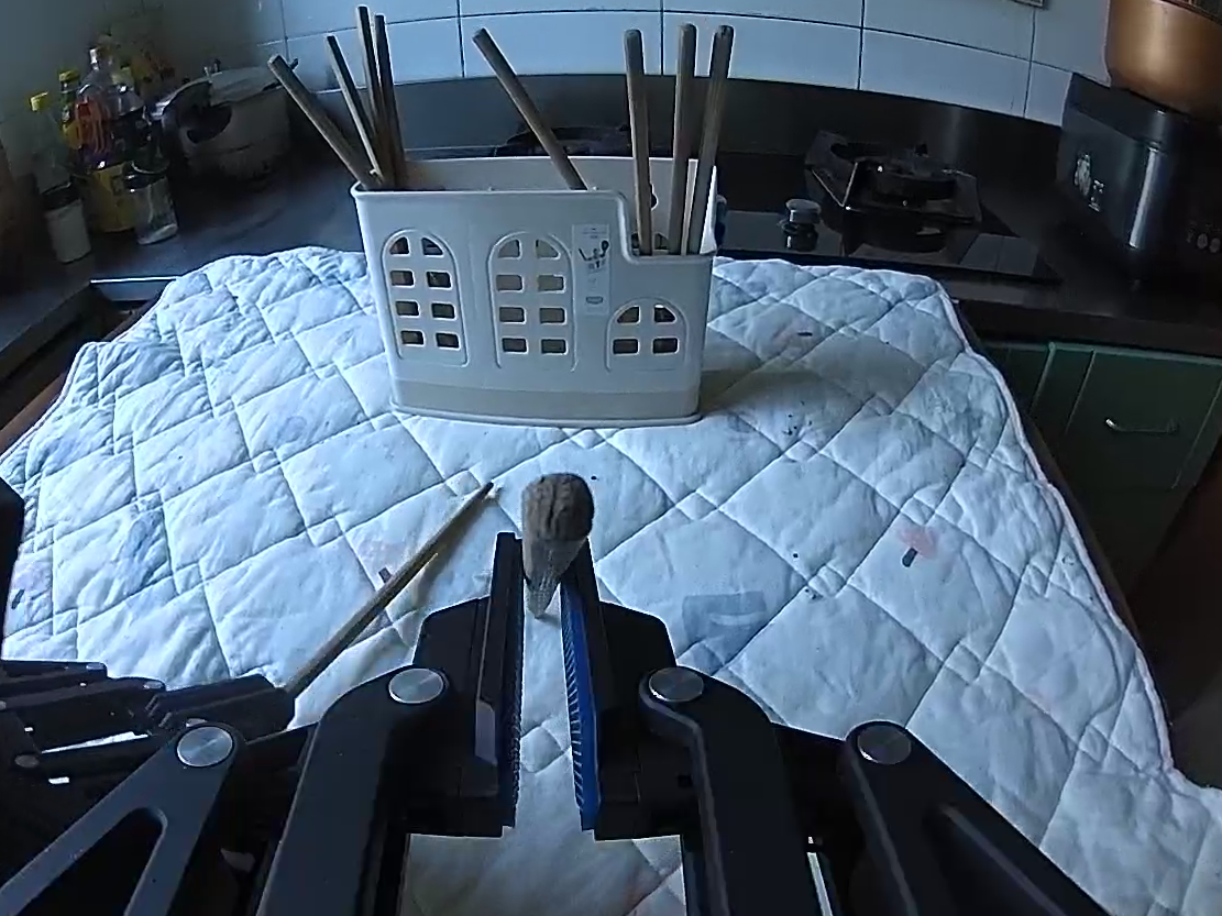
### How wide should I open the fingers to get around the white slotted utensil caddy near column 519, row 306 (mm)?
186 mm

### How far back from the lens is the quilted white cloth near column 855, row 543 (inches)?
11.9 in

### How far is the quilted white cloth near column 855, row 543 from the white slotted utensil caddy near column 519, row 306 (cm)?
21.5 cm

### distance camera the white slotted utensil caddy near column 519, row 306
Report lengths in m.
0.363 m

